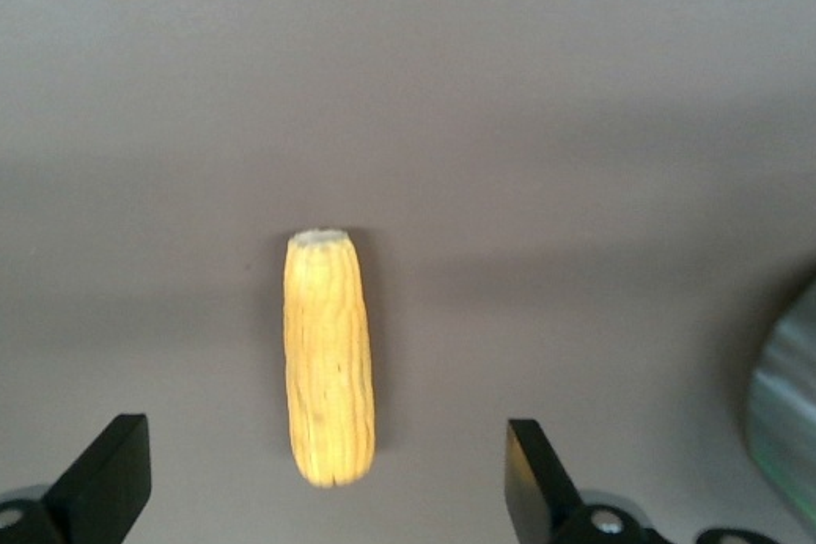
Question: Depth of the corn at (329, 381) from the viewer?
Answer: The camera sees the corn at (329, 381) at a depth of 13.5 in.

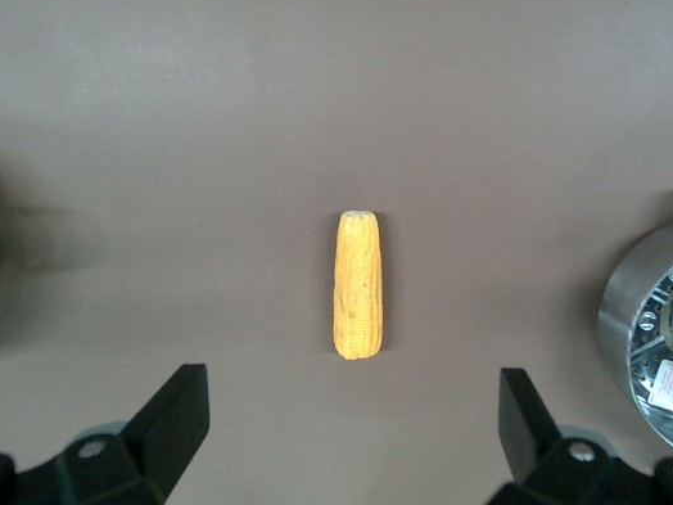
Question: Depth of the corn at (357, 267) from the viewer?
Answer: The camera sees the corn at (357, 267) at a depth of 19.8 in.

